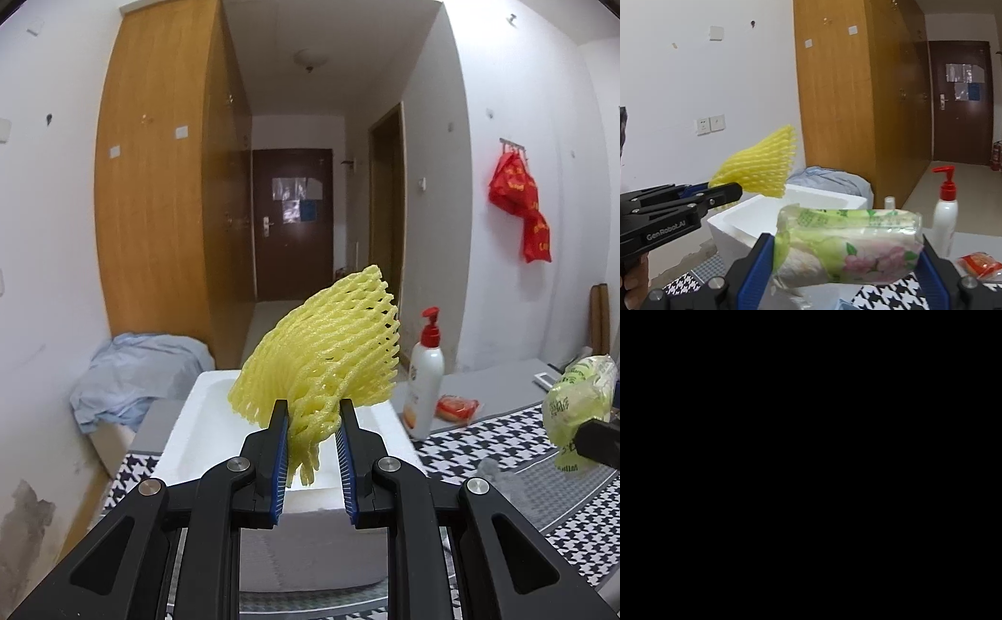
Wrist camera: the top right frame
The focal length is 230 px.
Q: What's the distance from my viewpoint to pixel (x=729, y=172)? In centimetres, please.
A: 22.0 centimetres from the camera.
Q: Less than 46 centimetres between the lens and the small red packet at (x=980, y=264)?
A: Yes.
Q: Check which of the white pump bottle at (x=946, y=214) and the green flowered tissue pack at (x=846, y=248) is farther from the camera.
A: The white pump bottle is further.
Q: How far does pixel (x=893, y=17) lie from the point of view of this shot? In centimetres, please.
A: 167.1 centimetres.
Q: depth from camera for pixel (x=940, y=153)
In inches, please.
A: It's roughly 132.3 inches from the lens.
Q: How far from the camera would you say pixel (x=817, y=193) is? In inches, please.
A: Around 14.5 inches.
